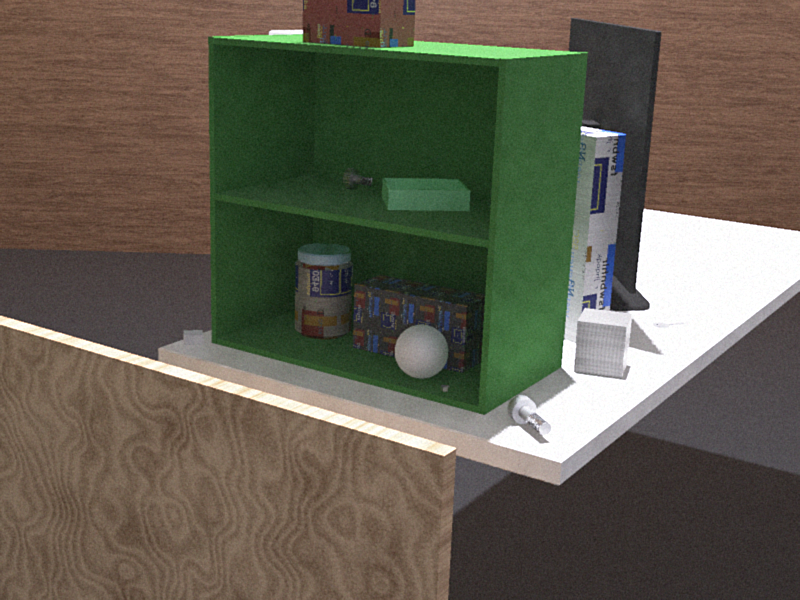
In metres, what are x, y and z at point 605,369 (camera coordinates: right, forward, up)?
(0.267, 1.426, -0.090)

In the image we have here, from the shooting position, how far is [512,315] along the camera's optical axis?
4.264 feet

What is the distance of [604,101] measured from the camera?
5.611 feet

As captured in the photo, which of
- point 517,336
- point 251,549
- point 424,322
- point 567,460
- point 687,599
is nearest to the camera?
point 251,549

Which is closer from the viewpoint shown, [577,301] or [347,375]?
[347,375]

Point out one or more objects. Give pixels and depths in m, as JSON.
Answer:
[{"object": "ball", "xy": [421, 351], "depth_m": 1.334}, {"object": "box", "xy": [418, 306], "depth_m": 1.408}]

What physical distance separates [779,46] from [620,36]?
3352mm

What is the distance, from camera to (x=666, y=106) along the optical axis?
469.7cm

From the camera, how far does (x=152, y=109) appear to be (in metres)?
4.636

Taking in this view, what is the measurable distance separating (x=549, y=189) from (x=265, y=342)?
0.439 meters

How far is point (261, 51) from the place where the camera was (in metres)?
1.467

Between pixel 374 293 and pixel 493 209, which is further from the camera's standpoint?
pixel 374 293

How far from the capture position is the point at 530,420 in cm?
122.8

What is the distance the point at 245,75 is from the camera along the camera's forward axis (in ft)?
4.753

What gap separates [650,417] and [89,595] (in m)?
2.195

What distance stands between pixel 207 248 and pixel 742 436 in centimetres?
258.8

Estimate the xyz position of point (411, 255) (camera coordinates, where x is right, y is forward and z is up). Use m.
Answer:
(0.016, 1.551, 0.063)

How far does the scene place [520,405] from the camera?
1254 mm
